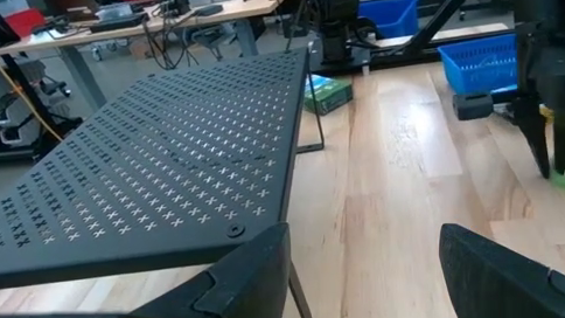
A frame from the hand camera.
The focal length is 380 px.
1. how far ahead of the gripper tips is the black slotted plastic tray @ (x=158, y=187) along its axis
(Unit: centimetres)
13.3
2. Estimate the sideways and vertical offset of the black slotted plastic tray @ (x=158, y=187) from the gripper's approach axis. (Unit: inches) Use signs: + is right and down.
-4.9, 1.4
